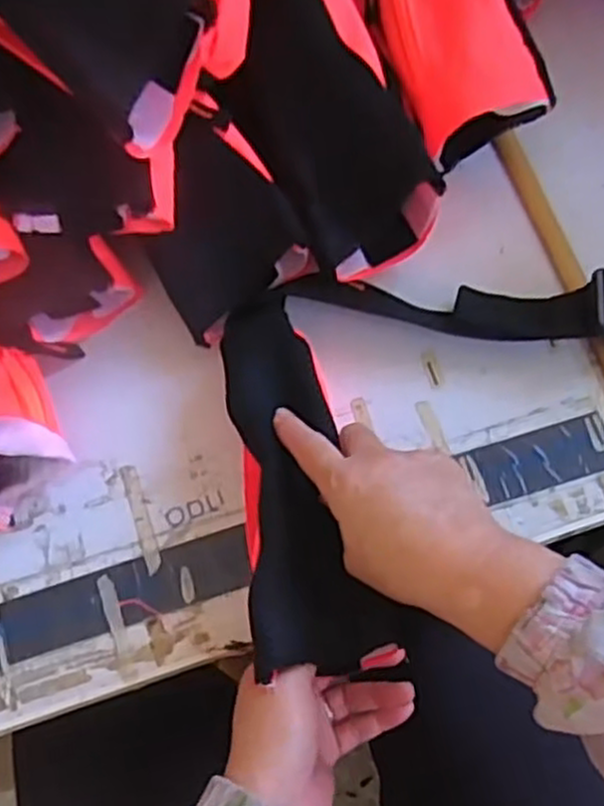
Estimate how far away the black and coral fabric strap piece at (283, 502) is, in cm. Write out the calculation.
Edge pixels: (279, 296), (320, 676)
Actual size ≈ 22.3 cm
Size in the image = √((320 - 279)² + (676 - 296)²) = 382 px
Focal length ≈ 760 px
Distance = focal length × actual size / size in the image = 760 × 22.3 / 382 = 44.4 cm
